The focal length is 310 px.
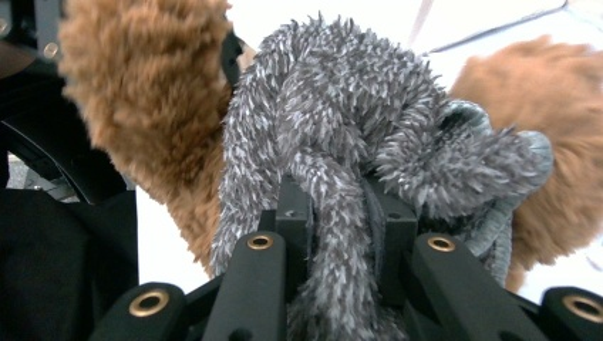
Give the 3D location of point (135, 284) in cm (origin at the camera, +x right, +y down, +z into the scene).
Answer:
(-17.0, 11.8, 31.5)

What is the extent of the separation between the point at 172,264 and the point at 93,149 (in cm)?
33.1

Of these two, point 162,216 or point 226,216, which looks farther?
point 162,216

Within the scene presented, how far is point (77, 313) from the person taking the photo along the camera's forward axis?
254mm

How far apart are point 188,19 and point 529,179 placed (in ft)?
0.469

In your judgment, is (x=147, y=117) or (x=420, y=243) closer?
(x=420, y=243)

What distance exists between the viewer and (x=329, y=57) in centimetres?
10.2

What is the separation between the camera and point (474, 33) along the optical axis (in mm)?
343

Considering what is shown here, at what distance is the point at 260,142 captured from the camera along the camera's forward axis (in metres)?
0.100

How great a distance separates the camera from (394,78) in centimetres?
9.5

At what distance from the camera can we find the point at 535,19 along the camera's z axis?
0.348 m

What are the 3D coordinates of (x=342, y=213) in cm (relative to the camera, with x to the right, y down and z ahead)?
(1.0, 1.1, 7.9)

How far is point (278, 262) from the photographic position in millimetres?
63

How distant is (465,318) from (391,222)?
2.6cm

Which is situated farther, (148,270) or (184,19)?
(148,270)

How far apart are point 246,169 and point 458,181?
0.061 meters

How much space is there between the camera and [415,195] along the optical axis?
8.2cm

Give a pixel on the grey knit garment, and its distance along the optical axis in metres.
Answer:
(342, 142), 0.090 metres
